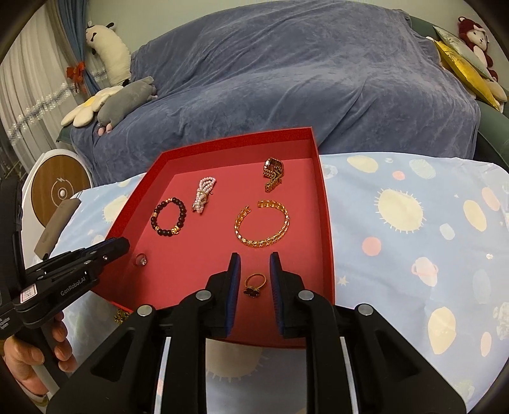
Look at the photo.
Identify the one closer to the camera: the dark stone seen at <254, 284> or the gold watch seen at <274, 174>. dark stone
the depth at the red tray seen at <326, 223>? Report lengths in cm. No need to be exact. 14
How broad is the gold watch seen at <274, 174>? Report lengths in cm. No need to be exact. 3
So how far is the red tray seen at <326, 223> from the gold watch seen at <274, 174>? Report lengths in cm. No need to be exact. 12
